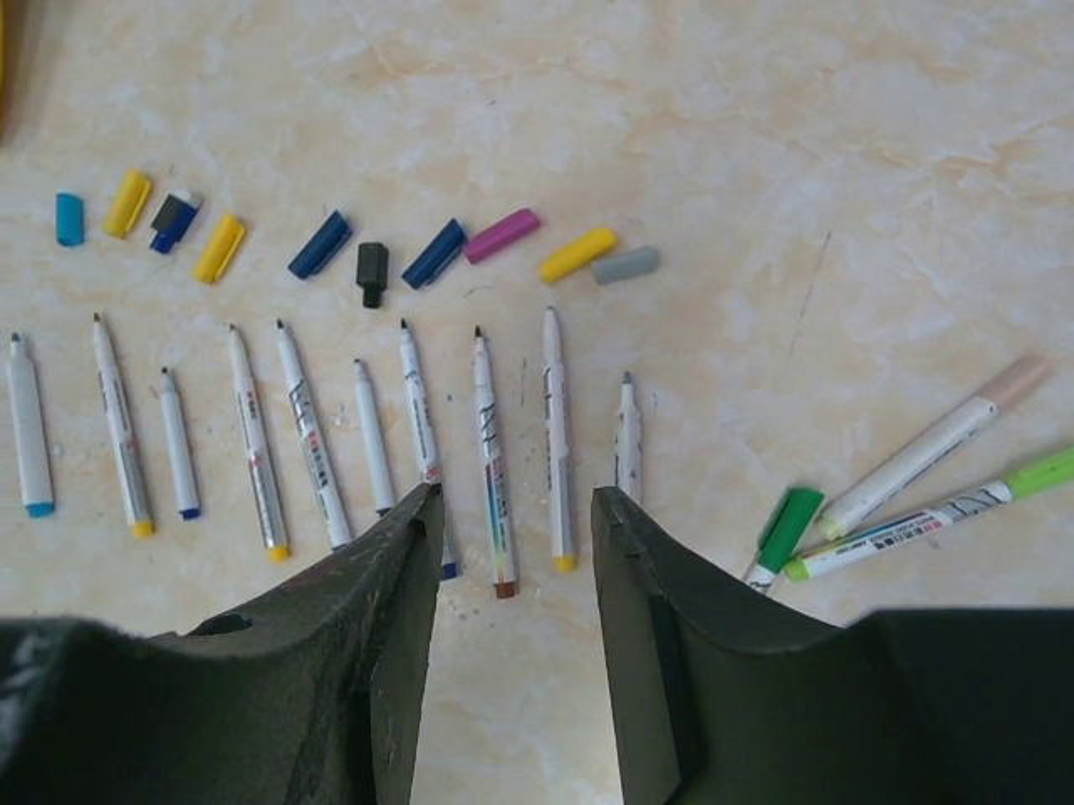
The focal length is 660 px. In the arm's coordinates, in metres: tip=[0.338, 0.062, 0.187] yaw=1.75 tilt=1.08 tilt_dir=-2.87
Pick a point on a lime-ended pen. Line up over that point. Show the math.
Lime-ended pen: pixel (1053, 470)
Spot straight below the gripper: (580, 520)
Gap right in the image ≈ 0.204 m
Gap up in the image ≈ 0.021 m
Image right, in the arm's axes = (cos(yaw), sin(yaw)) = (cos(1.75), sin(1.75)) = (-0.178, 0.984)
Image up, in the arm's axes = (-sin(yaw), cos(yaw)) = (-0.984, -0.178)
Move = gap right × image right + gap up × image up = 0.204 × (-0.178, 0.984) + 0.021 × (-0.984, -0.178) = (-0.057, 0.197) m
Goal = tip + move = (0.338, 0.062) + (-0.057, 0.197) = (0.281, 0.259) m
Length of the move = √((-0.057)² + 0.197²) = 0.205 m
Lined up before the move (within 0.02 m)? 0.205 ≥ 0.02, so no
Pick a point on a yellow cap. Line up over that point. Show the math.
Yellow cap: pixel (136, 188)
Spot straight below the gripper: (580, 520)
Gap right in the image ≈ -0.259 m
Gap up in the image ≈ 0.191 m
Image right, in the arm's axes = (cos(yaw), sin(yaw)) = (cos(1.75), sin(1.75)) = (-0.178, 0.984)
Image up, in the arm's axes = (-sin(yaw), cos(yaw)) = (-0.984, -0.178)
Move = gap right × image right + gap up × image up = -0.259 × (-0.178, 0.984) + 0.191 × (-0.984, -0.178) = (-0.142, -0.289) m
Goal = tip + move = (0.338, 0.062) + (-0.142, -0.289) = (0.196, -0.227) m
Length of the move = √((-0.142)² + (-0.289)²) = 0.322 m
Lined up before the move (within 0.02 m)? 0.322 ≥ 0.02, so no
